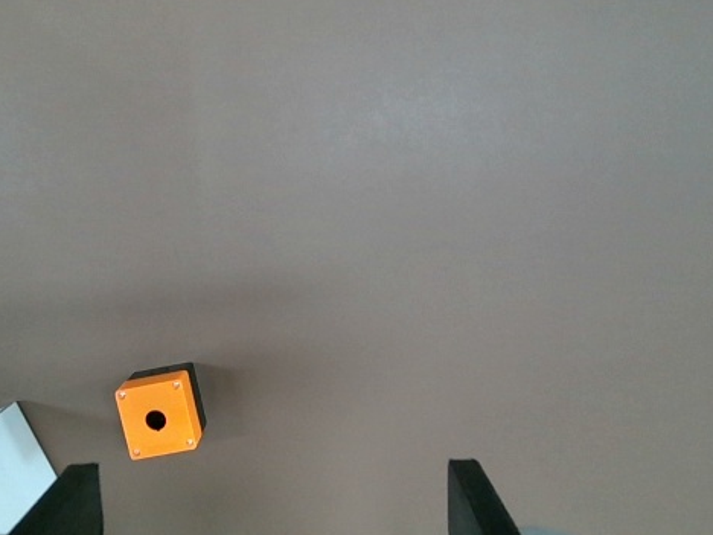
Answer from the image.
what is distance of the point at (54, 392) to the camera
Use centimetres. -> 65.7 centimetres.
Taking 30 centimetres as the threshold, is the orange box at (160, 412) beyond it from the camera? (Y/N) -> Y.
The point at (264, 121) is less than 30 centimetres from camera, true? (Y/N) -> N.
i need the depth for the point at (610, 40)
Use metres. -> 0.638 metres.
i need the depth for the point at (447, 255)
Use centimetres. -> 66.2 centimetres.
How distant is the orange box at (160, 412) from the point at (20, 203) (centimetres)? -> 27.9 centimetres.
